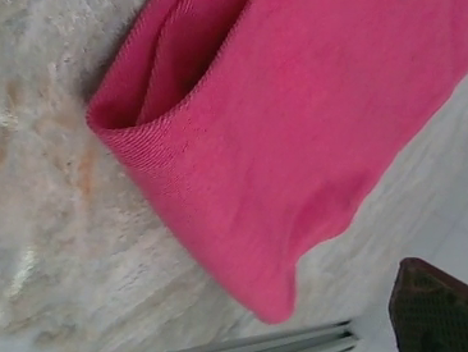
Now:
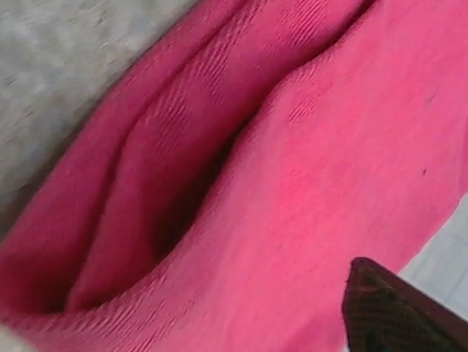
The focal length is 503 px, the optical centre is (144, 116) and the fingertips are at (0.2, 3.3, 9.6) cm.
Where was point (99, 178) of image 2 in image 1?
[146, 56]
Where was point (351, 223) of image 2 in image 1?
[346, 99]
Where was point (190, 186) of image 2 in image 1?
[204, 61]
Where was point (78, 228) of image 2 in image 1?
[137, 86]
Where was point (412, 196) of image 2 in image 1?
[404, 78]
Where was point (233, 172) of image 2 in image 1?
[227, 44]
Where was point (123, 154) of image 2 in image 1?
[159, 41]
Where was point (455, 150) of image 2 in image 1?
[442, 38]
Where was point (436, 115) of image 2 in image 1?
[413, 6]
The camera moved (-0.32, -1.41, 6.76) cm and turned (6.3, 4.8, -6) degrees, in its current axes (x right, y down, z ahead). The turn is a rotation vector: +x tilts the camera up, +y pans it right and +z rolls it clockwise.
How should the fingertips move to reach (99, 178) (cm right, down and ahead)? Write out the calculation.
Match in image 1: (146, 56)
Lens distortion: small
With the camera's turn undone = (146, 56) rotated by (-6.3, -4.8, 6) degrees = (107, 110)
Parallax in y = 110 - 178 = -68 px
Pixels from centre = 110 - 116 = -6 px
Depth = (focal length × move down - pixels from centre × move ahead) / parallax = (503 × (-1.41) - (-6) × 6.76) / (-68) = (-709.23 - (-40.56)) / (-68) = -668.67 / (-68) = 9.8 cm
Right of the camera = (x - centre x) × depth / focal length = (99 - 144) × 9.8 / 503 = -0.9 cm
Down from the camera = (y - centre y) × depth / focal length = (178 - 116) × 9.8 / 503 = 1.2 cm
Offset = (right, down, depth) - fingertips = (-0.9, 1.2, 9.8) - (0.2, 3.3, 9.6) = (-1.1, -2.1, 0.2) cm
Between the fingers? maybe
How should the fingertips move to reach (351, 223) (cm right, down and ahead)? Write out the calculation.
Match in image 1: (346, 99)
Lens distortion: small
With the camera's turn undone = (346, 99) rotated by (-6.3, -4.8, 6) degrees = (297, 173)
Parallax in x = 297 - 351 = -54 px
Pixels from centre = 297 - 144 = 153 px
Depth = (focal length × move right - pixels from centre × move ahead) / parallax = (503 × (-0.32) - 153 × 6.76) / (-54) = (-160.96 - 1034.28) / (-54) = -1195.24 / (-54) = 22.1 cm
Right of the camera = (x - centre x) × depth / focal length = (351 - 144) × 22.1 / 503 = 9.1 cm
Down from the camera = (y - centre y) × depth / focal length = (223 - 116) × 22.1 / 503 = 4.7 cm
Offset = (right, down, depth) - fingertips = (9.1, 4.7, 22.1) - (0.2, 3.3, 9.6) = (8.9, 1.4, 12.5) cm
Between the fingers? no
